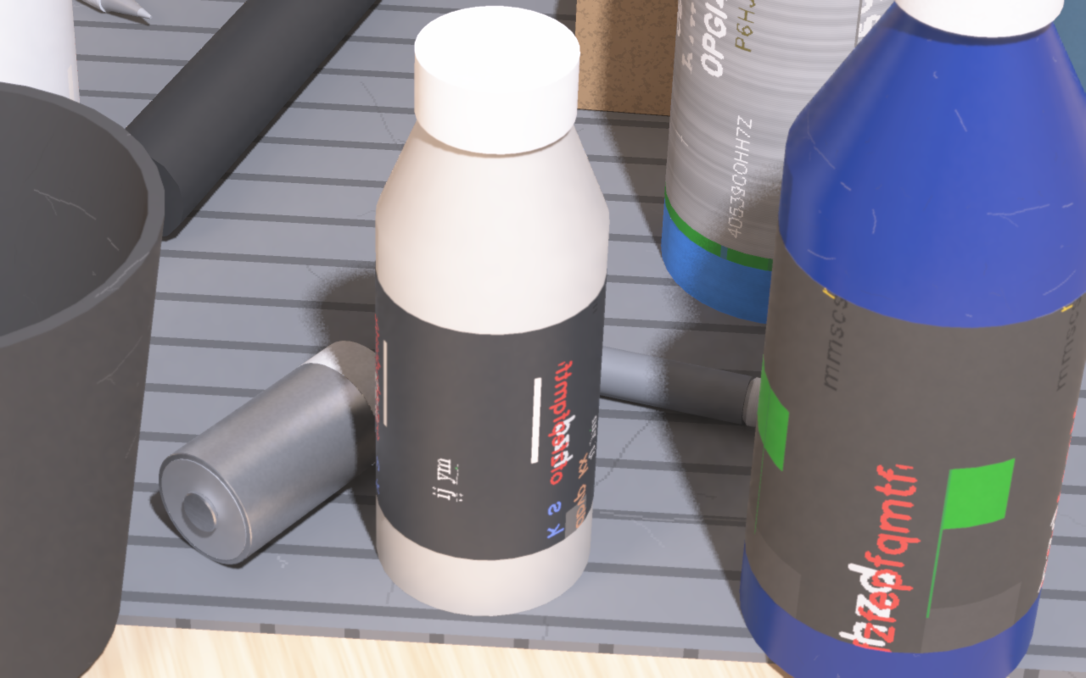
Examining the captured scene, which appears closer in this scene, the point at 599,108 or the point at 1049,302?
the point at 1049,302

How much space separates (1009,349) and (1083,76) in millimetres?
150

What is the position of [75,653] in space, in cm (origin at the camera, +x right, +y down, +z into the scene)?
(-9.0, 6.1, 53.7)

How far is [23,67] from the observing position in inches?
23.13

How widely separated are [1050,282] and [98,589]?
0.188 m

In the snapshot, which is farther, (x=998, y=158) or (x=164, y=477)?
(x=164, y=477)

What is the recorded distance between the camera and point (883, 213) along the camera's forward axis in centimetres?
48.0

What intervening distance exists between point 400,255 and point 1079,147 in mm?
125

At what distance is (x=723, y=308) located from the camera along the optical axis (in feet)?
2.113

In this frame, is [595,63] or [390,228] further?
[595,63]

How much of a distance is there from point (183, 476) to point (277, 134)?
0.158m

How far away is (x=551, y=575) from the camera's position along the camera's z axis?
56.0 cm

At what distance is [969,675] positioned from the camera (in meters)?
0.542

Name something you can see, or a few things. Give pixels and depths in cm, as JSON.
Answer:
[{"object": "bottle", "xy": [489, 321], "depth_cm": 51.6}]

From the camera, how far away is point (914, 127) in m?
0.477

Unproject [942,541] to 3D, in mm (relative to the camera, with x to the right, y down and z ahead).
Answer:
(74, 38, 517)

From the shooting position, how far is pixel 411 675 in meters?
0.550

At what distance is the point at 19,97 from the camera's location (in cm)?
53.1
